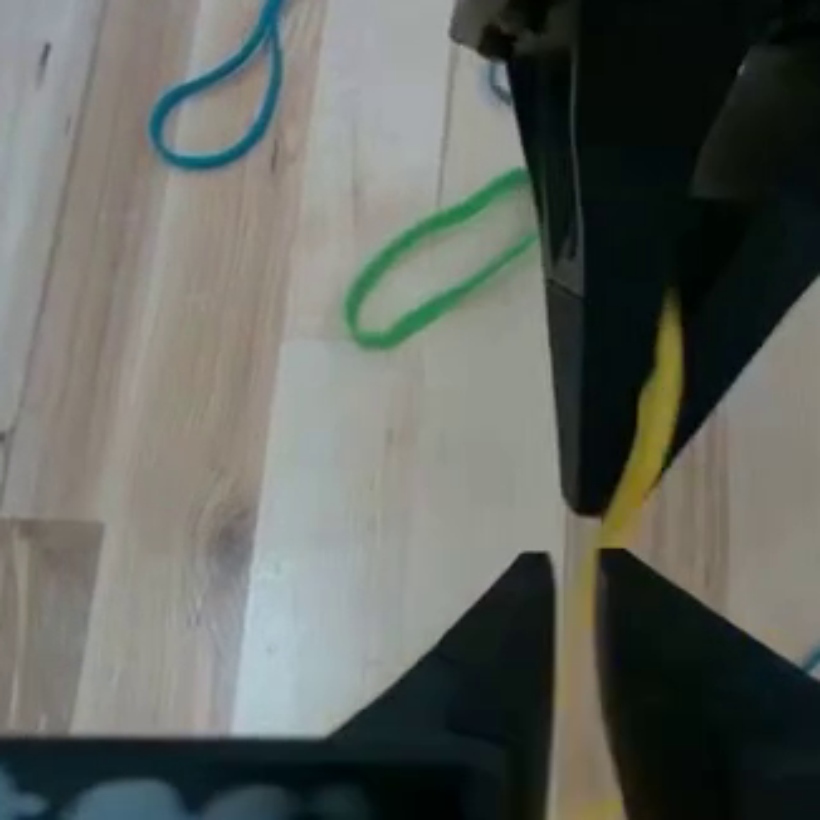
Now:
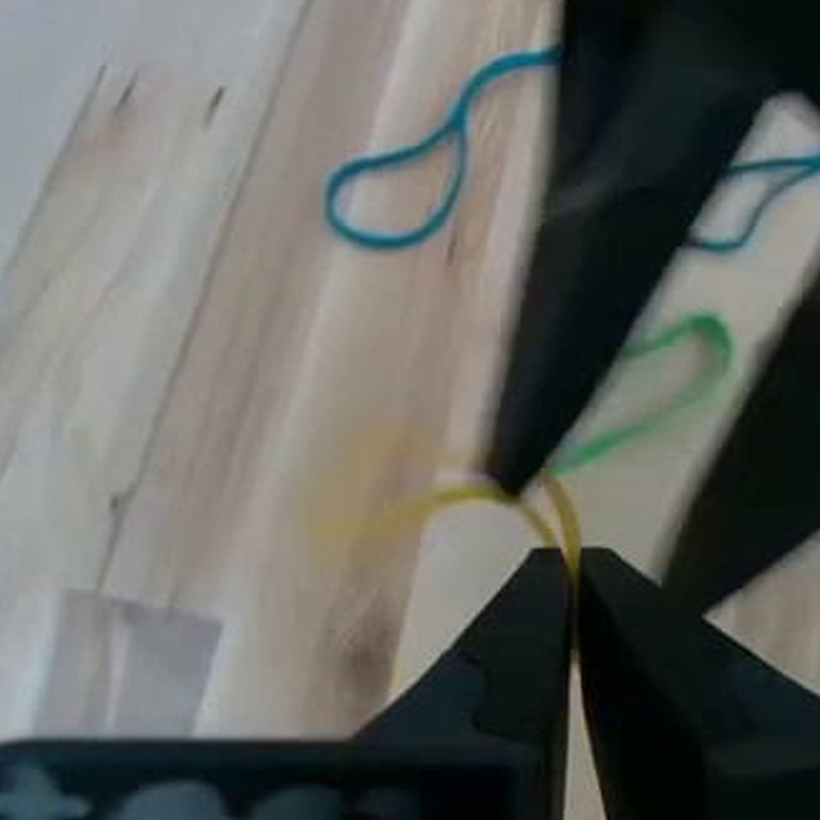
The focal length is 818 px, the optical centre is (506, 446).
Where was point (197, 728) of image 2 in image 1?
[91, 621]
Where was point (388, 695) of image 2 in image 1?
[252, 565]
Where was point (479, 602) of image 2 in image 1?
[325, 474]
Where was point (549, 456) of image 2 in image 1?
moved
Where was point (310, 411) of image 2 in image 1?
[160, 329]
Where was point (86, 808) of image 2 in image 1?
on the gripper
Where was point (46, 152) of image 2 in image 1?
out of view
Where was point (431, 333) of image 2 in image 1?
[262, 238]
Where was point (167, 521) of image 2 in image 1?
[47, 446]
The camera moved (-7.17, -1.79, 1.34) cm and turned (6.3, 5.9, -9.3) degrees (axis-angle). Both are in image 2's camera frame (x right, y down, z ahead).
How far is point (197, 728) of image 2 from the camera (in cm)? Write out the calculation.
Match in image 1: (91, 621)
Lens distortion: small
Corrected for the turn = (91, 621) rotated by (-6.3, -5.9, 9.3) degrees = (-67, 648)
Shift in x = -67 - 197 = -264 px
Pixels from centre = -67 - 506 = -573 px
Depth = (focal length × move right - pixels from centre × move ahead) / shift = (818 × (-7.17) - (-573) × 1.34) / (-264) = (-5865.06 - (-767.82)) / (-264) = -5097.24 / (-264) = 19.3 cm
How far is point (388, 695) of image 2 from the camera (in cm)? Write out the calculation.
Match in image 1: (252, 565)
Lens distortion: small
Corrected for the turn = (252, 565) rotated by (-6.3, -5.9, 9.3) degrees = (126, 612)
Shift in x = 126 - 388 = -262 px
Pixels from centre = 126 - 506 = -380 px
Depth = (focal length × move right - pixels from centre × move ahead) / shift = (818 × (-7.17) - (-380) × 1.34) / (-262) = (-5865.06 - (-509.2)) / (-262) = -5355.86 / (-262) = 20.4 cm
